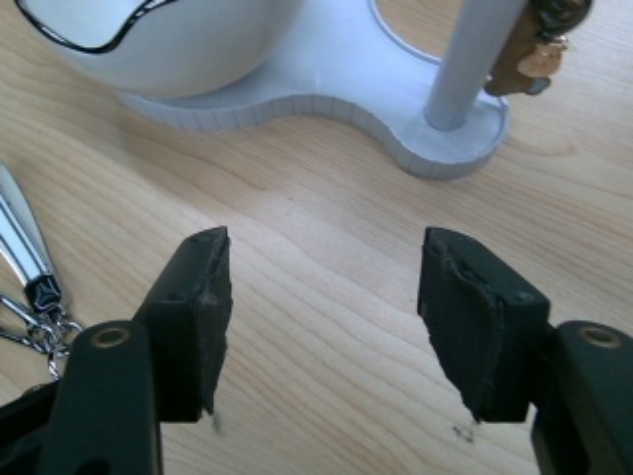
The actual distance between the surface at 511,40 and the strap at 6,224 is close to 23.3 cm.
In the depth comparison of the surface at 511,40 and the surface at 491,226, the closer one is the surface at 511,40.
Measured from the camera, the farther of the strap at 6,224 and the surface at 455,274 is the strap at 6,224.
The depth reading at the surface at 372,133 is 21.9 cm.
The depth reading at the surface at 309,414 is 17.9 cm.
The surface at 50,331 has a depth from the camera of 18.8 cm.
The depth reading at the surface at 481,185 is 21.1 cm.
